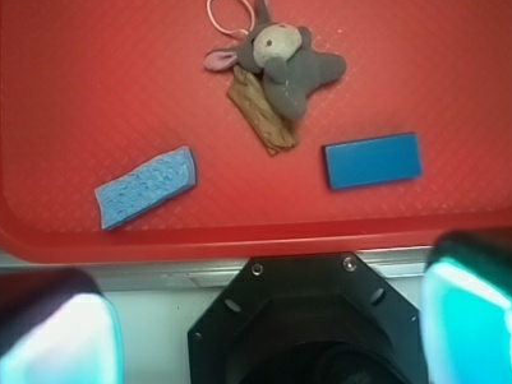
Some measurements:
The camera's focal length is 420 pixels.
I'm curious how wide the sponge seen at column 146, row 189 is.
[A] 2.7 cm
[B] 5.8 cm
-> A
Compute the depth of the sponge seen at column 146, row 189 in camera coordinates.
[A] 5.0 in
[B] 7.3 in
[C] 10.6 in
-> C
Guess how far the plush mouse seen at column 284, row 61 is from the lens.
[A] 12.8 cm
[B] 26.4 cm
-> B
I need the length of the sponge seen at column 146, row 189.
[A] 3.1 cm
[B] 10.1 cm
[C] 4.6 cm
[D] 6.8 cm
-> D
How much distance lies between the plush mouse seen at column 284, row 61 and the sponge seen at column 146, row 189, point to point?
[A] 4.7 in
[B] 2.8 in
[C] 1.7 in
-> A
